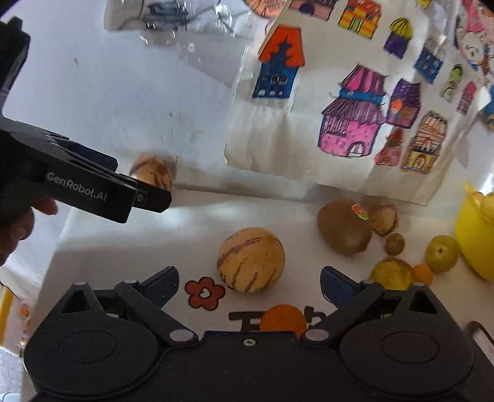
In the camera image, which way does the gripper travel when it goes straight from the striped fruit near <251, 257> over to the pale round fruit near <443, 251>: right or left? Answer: Right.
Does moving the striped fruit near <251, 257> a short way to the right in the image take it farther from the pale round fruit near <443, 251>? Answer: No.
